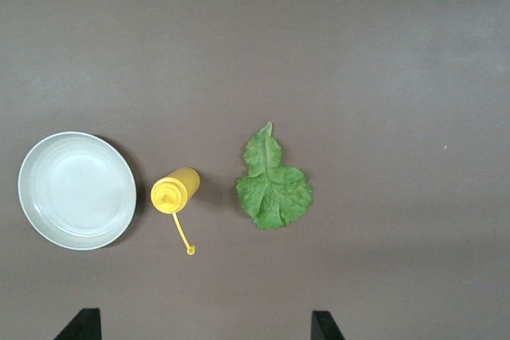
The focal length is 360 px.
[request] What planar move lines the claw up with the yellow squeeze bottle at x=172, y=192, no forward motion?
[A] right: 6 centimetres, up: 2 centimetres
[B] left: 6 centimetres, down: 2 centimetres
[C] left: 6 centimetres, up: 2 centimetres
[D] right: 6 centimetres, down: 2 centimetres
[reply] C
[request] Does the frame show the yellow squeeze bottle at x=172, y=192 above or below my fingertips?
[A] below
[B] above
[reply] B
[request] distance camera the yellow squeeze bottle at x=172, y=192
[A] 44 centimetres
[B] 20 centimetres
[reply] A
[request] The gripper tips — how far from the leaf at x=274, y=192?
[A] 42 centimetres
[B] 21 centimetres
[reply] A
